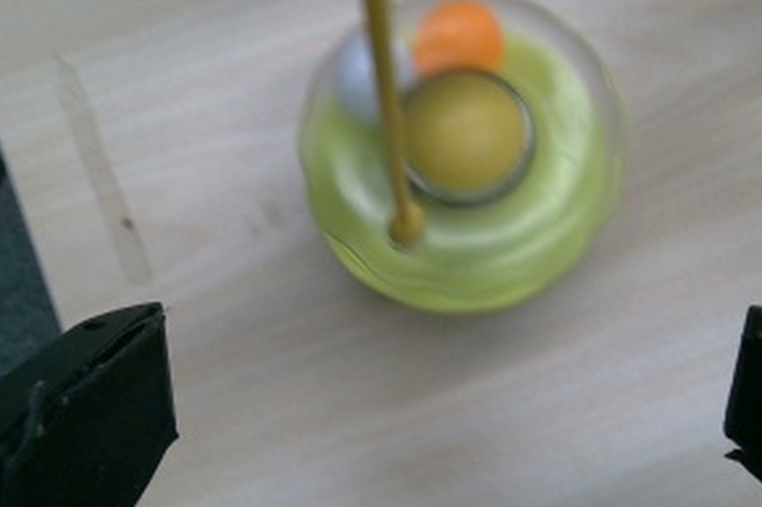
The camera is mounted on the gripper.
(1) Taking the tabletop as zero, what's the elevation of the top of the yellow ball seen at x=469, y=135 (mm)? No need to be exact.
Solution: It reaches 60 millimeters.
